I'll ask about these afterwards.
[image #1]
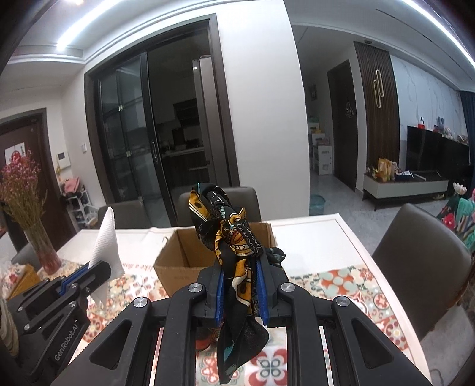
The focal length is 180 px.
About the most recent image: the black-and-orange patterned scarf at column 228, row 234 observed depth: 108mm
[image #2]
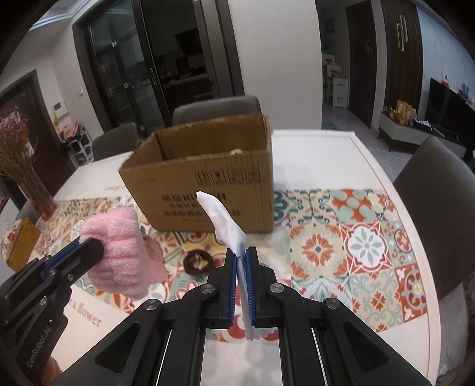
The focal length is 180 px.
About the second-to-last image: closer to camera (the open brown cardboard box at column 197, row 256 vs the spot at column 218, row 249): the spot at column 218, row 249
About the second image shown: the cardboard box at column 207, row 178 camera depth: 229mm
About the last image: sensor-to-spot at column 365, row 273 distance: 221mm
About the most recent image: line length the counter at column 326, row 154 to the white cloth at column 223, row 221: 433mm
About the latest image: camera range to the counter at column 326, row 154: 449mm
